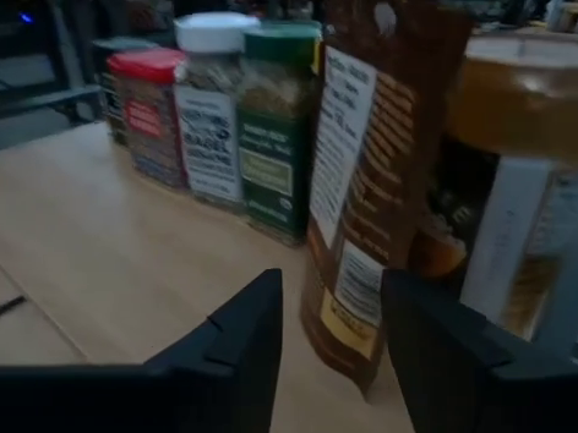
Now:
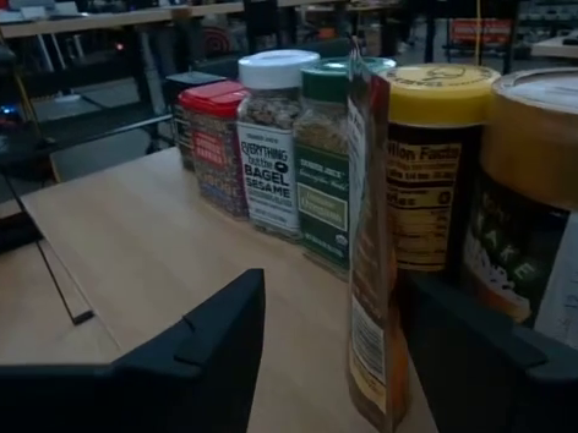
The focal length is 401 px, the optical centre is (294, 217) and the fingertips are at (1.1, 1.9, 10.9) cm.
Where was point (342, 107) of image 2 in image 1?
[285, 69]
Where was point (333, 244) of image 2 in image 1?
[278, 209]
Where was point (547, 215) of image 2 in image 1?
[481, 159]
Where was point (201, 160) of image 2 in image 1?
[135, 131]
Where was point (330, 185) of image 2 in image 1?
[274, 149]
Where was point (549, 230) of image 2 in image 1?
[481, 173]
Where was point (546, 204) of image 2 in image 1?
[481, 149]
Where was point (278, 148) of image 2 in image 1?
[219, 115]
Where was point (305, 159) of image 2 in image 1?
[248, 124]
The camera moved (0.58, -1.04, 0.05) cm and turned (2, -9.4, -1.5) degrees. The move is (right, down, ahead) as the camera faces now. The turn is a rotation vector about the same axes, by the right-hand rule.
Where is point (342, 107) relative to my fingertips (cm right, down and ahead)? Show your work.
Match in image 1: (285, 69)
Lens distortion: small
Corrected for the turn = (285, 69) rotated by (-2, 9.4, 1.5) degrees = (355, 84)
Parallax in y = 84 - 107 = -23 px
Pixels from centre = 84 - 217 = -133 px
Depth = (focal length * move down - pixels from centre * move ahead) / parallax = (401 * (-1.04) - (-133) * 0.05) / (-23) = (-417.04 - (-6.65)) / (-23) = -410.39 / (-23) = 17.8 cm
Right of the camera = (x - centre x) * depth / focal length = (342 - 294) * 17.8 / 401 = 2.1 cm
Down from the camera = (y - centre y) * depth / focal length = (107 - 217) * 17.8 / 401 = -4.9 cm
From the fingertips = (right, down, depth) - fingertips = (2.1, -4.9, 17.8) - (1.1, 1.9, 10.9) = (1.0, -6.8, 6.9) cm
Between the fingers? no
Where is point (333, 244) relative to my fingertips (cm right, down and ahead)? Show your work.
Match in image 1: (278, 209)
Lens distortion: small
Corrected for the turn = (278, 209) rotated by (-2, 9.4, 1.5) degrees = (344, 223)
Parallax in y = 223 - 244 = -21 px
Pixels from centre = 223 - 217 = 6 px
Depth = (focal length * move down - pixels from centre * move ahead) / parallax = (401 * (-1.04) - 6 * 0.05) / (-21) = (-417.04 - 0.3) / (-21) = -417.34 / (-21) = 19.9 cm
Right of the camera = (x - centre x) * depth / focal length = (333 - 294) * 19.9 / 401 = 1.9 cm
Down from the camera = (y - centre y) * depth / focal length = (244 - 217) * 19.9 / 401 = 1.3 cm
From the fingertips = (right, down, depth) - fingertips = (1.9, 1.3, 19.9) - (1.1, 1.9, 10.9) = (0.8, -0.6, 9.0) cm
Between the fingers? no
